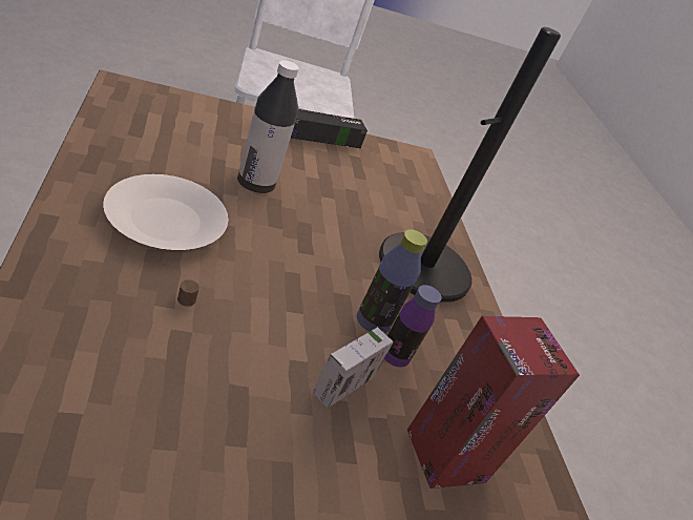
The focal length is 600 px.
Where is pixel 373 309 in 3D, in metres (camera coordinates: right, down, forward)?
(0.035, 0.065, 0.801)

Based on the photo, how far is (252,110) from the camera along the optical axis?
47.07 inches

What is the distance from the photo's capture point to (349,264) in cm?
92.0

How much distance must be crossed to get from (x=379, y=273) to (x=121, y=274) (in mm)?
327

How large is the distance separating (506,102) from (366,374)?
0.393 m

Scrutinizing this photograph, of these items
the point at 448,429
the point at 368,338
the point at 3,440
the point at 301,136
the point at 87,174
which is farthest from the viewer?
the point at 301,136

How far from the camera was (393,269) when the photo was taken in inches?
29.92

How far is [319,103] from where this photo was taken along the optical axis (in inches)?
85.71

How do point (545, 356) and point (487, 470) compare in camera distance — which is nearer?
point (545, 356)

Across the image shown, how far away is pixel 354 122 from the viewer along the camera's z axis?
47.37 inches

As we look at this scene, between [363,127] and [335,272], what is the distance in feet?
1.371

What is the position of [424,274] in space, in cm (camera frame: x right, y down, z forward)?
(12.0, 2.3, 93.8)

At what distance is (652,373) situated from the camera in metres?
2.385

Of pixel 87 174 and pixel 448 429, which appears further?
pixel 87 174

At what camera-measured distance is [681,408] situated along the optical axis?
2281 millimetres

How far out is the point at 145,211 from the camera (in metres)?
0.851

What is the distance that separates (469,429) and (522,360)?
94 millimetres
